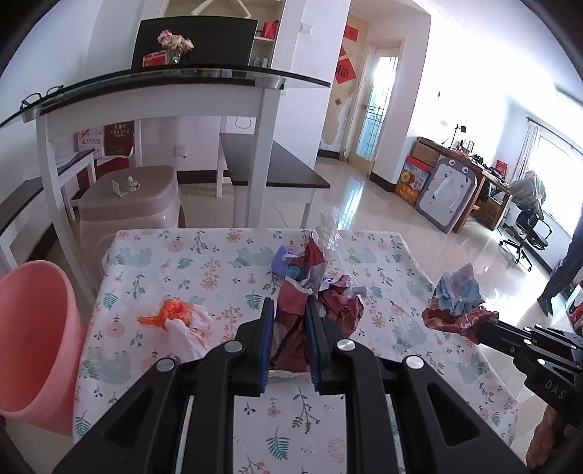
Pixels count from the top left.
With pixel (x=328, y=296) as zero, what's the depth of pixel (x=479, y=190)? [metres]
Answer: ~1.43 metres
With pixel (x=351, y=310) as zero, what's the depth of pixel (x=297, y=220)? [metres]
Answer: ~1.33 metres
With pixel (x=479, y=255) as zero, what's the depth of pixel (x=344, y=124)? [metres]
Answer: ~1.19 metres
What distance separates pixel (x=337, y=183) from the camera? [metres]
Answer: ~2.28 metres
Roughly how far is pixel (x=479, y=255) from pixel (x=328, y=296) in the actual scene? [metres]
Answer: ~2.53 metres
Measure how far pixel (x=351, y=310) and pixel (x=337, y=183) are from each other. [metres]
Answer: ~2.32 metres
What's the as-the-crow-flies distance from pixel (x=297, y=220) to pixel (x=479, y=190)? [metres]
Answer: ~1.85 metres
